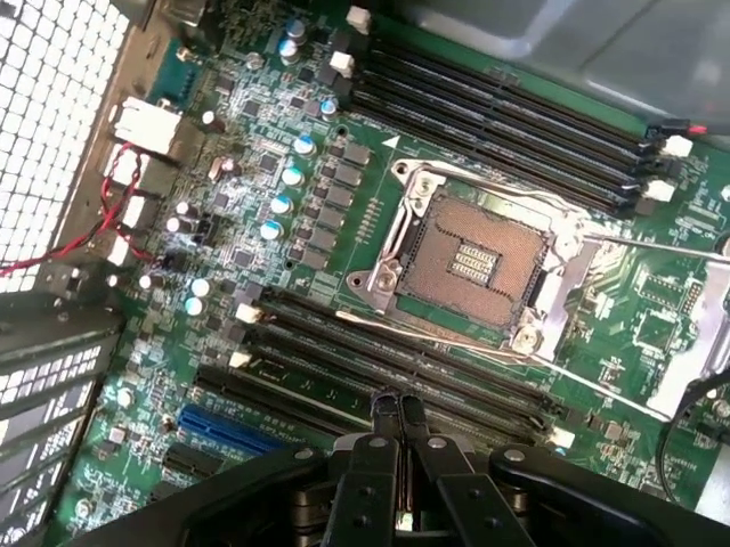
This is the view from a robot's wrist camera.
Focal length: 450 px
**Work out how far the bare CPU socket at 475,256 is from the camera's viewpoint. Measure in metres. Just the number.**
0.207

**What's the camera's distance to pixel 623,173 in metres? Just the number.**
0.202

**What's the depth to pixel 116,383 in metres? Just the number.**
0.214

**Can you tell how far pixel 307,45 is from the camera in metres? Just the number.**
0.206

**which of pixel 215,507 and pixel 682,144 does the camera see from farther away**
pixel 682,144

